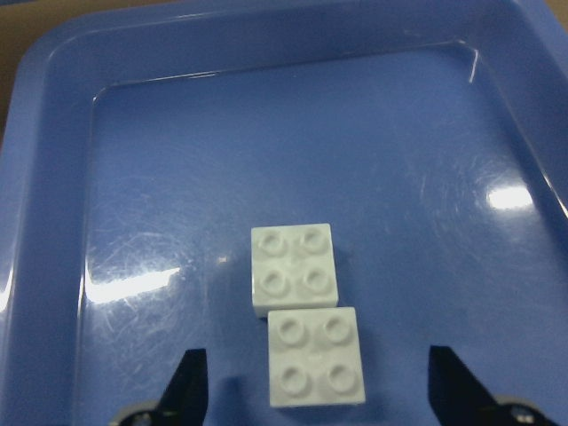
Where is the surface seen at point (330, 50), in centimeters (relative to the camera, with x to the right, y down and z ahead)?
(2.3, -9.0, 23.1)

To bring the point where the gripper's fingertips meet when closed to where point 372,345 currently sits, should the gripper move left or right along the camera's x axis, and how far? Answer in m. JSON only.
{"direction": "right", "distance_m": 0.022}

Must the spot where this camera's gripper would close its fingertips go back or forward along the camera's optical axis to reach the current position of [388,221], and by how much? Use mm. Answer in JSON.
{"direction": "forward", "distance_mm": 27}

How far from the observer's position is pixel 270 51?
0.226 meters

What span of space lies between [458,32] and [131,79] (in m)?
0.186

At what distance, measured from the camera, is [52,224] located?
174mm

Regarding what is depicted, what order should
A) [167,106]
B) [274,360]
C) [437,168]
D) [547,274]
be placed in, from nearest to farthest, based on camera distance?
[274,360] < [547,274] < [437,168] < [167,106]

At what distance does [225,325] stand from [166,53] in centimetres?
14.6

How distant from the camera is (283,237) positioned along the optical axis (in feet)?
0.533

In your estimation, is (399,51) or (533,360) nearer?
(533,360)

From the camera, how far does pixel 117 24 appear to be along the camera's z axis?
20.7 centimetres

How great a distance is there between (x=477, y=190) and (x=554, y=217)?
1.39 inches

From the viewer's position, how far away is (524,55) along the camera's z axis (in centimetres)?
20.6

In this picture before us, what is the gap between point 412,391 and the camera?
6.08 inches

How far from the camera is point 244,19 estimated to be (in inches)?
8.35

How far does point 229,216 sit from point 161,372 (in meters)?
0.071

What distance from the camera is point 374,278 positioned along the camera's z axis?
0.175 meters

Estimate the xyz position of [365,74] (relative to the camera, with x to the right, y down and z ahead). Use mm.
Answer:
(42, -76, 229)

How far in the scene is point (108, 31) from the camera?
0.678ft

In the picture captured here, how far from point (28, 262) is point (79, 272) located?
0.024m

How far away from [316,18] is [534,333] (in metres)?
0.181

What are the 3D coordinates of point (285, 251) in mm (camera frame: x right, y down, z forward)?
(-2, 16, 160)

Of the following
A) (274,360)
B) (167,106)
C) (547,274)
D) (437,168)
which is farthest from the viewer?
(167,106)

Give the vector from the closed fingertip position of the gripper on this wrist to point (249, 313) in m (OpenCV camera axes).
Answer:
(-0.027, -0.017, 0.010)

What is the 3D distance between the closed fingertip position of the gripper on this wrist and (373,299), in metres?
0.035

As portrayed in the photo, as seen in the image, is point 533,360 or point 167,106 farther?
point 167,106

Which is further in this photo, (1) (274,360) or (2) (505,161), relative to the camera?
(2) (505,161)
